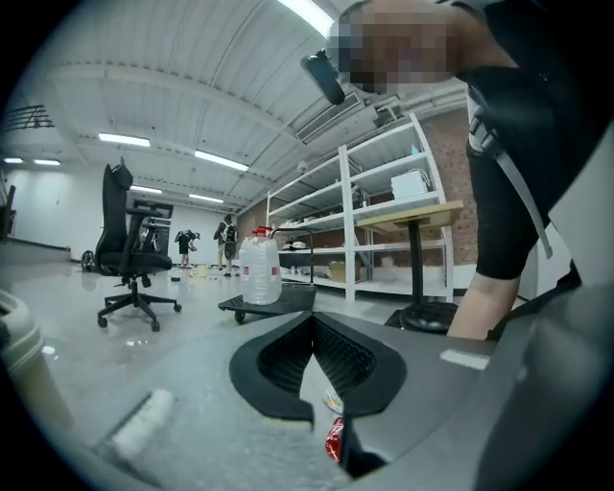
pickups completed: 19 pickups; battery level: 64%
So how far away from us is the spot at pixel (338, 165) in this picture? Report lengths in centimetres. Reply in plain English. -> The distance between the camera and the spot at pixel (338, 165) comes out to 202cm.
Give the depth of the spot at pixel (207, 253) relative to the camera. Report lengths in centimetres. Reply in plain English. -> From the viewpoint of this photo, the spot at pixel (207, 253) is 545cm away.
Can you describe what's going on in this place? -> This is a fisheye view of a large, bright indoor room with a pale shiny floor, white shelving and long ceiling lights. A person in dark clothes leans in on the right next to the dark gripper, while a few other people stand in the background. An office chair and a low cart carrying clear plastic jugs are also in view.
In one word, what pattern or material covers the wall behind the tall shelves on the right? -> Brick
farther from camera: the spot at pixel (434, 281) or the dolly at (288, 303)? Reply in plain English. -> Of the two, the spot at pixel (434, 281) and the dolly at (288, 303), the farther is the spot at pixel (434, 281).
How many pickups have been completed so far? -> 19 pickups have been completed so far.
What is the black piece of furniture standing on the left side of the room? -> It is a black office chair on wheels.
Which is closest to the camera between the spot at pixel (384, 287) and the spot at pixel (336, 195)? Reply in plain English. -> Of the spot at pixel (384, 287) and the spot at pixel (336, 195), the shallower in depth is the spot at pixel (384, 287).
